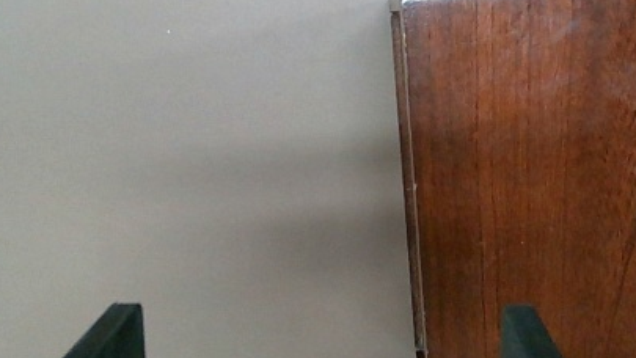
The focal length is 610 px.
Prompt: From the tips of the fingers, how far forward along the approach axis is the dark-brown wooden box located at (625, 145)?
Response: 0.187 m in the pointing direction.

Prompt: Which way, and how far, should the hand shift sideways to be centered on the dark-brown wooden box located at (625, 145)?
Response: Approximately 0.163 m right.

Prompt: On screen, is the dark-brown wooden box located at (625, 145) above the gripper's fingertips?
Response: Yes.

